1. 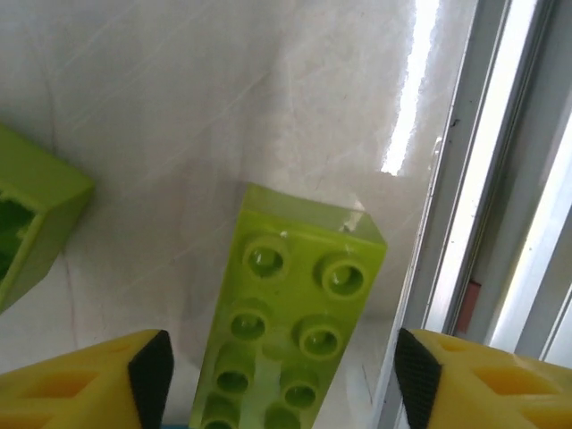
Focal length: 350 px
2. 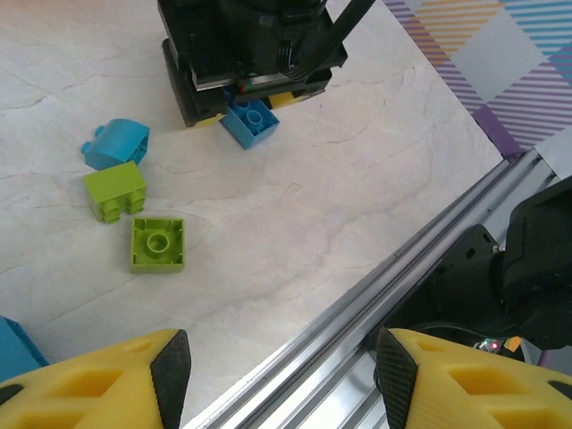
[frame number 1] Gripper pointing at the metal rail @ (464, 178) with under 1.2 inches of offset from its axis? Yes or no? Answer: no
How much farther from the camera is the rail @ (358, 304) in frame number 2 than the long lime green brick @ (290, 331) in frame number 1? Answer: 8.1 inches
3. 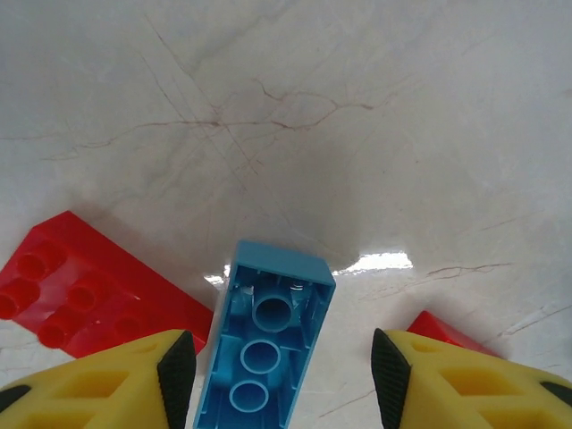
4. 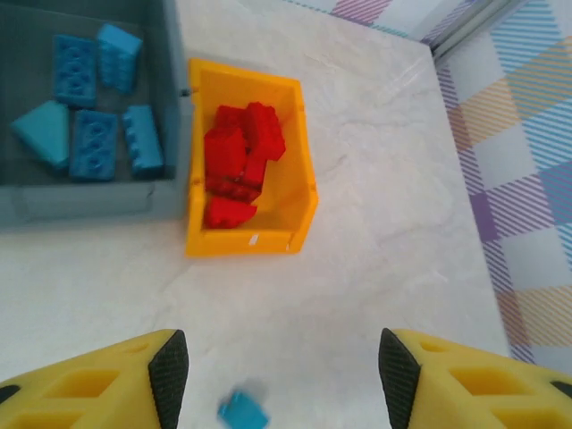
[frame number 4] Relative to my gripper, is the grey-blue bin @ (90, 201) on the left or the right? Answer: left
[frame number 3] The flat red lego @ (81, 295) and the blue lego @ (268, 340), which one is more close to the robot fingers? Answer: the blue lego
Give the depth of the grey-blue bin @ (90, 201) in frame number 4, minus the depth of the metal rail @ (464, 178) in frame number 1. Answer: 7.2 inches
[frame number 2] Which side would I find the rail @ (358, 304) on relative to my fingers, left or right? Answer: right
